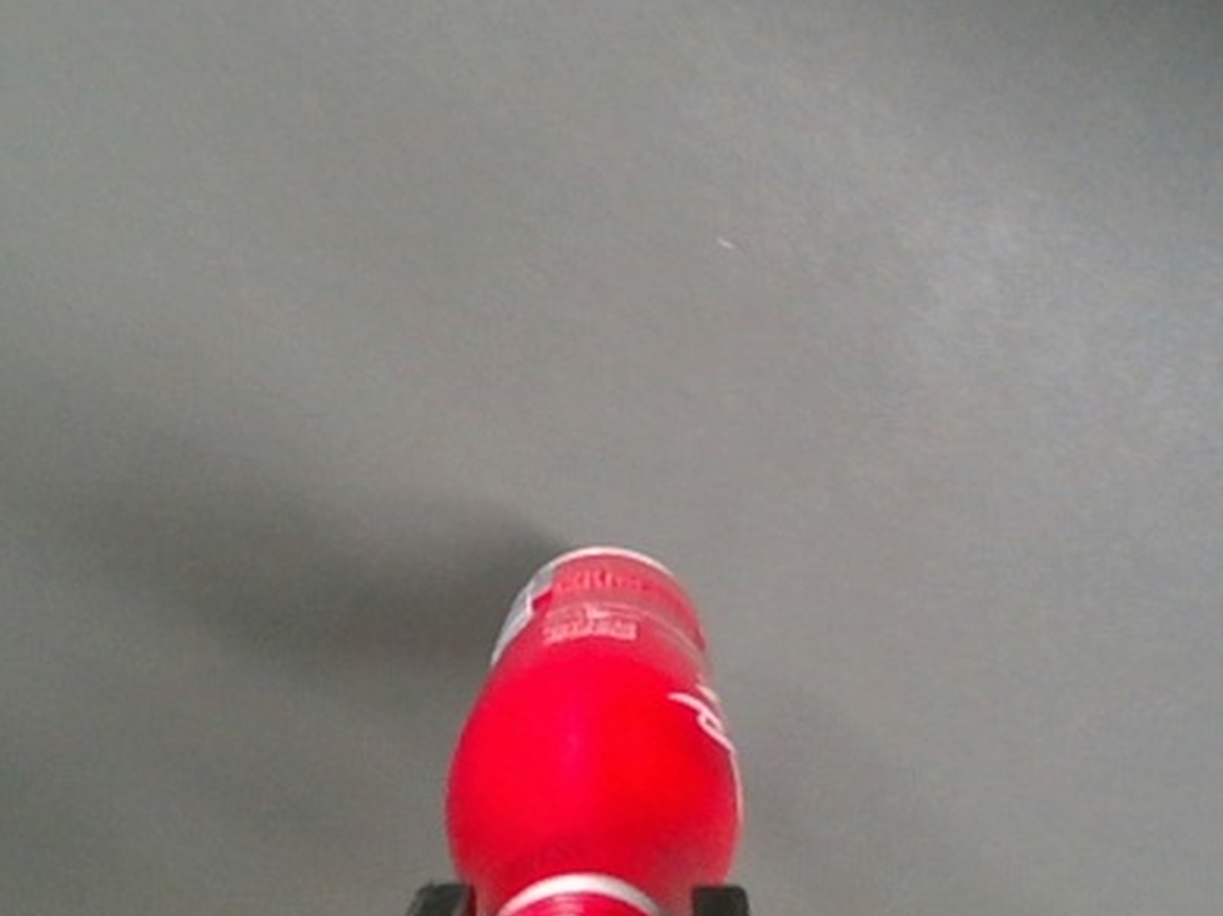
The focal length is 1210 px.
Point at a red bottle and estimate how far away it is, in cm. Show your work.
Position in the image: (597, 773)
Edges: (456, 861), (729, 861)
Apparent size = 729 - 456 = 273 px
Physical size ≈ 4.0 cm
Distance = focal length · physical size / apparent size = 1210 · 4.0 / 273 = 17.7 cm
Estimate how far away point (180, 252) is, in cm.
34.0
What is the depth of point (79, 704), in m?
0.363
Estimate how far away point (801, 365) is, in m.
0.351
